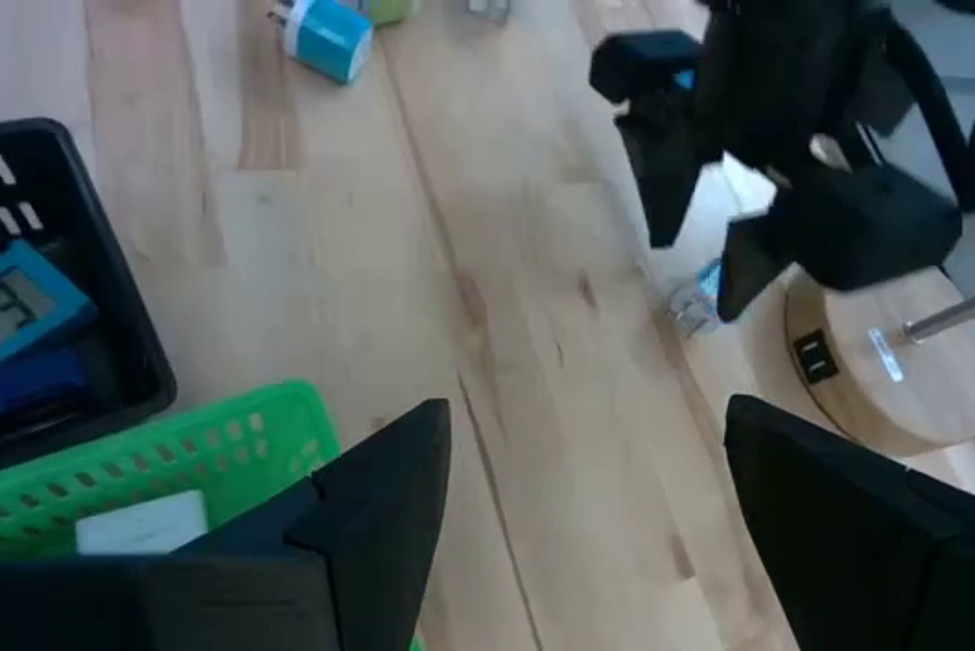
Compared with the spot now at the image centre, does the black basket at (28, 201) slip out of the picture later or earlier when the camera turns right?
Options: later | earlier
earlier
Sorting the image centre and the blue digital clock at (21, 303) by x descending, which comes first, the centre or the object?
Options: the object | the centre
the centre
